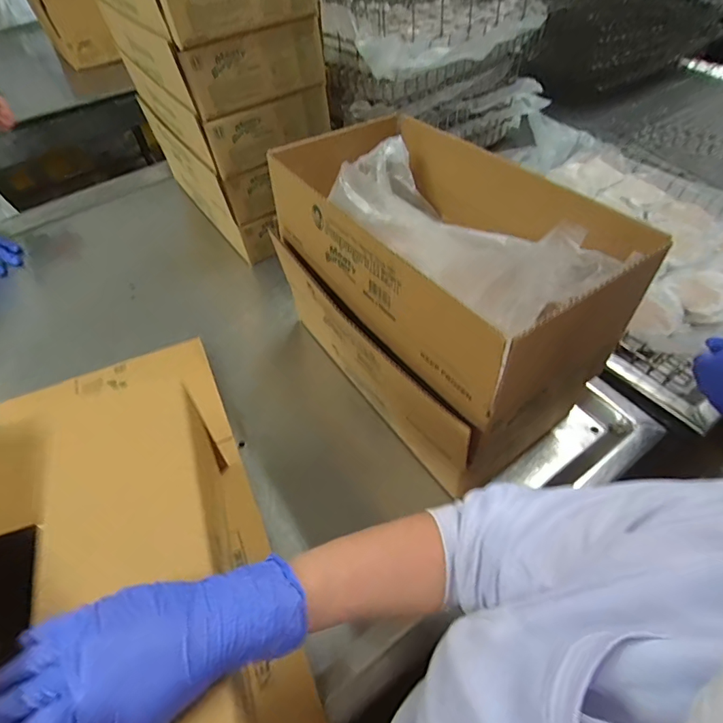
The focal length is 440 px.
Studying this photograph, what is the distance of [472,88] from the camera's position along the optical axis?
865 millimetres

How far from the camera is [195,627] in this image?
24.8 cm

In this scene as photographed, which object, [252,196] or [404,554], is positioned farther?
[252,196]

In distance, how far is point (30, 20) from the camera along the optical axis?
6.516 ft

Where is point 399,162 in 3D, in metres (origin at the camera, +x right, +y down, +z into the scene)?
(0.052, -0.267, 0.594)

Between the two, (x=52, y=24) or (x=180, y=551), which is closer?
(x=180, y=551)

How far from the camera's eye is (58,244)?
1.19 m

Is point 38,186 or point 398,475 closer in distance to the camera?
point 398,475

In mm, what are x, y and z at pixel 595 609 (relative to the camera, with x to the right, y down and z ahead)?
(117, 124, 221)

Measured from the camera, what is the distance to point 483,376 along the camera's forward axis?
381mm

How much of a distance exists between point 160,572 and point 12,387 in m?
0.67

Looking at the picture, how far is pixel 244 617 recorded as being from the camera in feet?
0.85

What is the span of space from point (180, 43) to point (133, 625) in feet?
2.14

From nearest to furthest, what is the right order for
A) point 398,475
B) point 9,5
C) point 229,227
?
1. point 398,475
2. point 229,227
3. point 9,5

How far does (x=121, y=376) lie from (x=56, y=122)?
110.1 cm

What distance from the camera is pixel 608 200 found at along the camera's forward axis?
903 mm

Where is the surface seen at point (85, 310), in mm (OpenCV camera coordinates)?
(-538, -99, 862)

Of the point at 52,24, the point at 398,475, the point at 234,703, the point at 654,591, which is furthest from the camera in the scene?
the point at 52,24

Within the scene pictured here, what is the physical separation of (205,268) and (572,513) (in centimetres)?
82.1

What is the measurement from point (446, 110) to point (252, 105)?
404 millimetres

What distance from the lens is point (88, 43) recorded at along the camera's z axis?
4.673ft

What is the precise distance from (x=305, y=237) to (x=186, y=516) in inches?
14.20

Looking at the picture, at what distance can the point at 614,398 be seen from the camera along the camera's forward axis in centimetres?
60.9
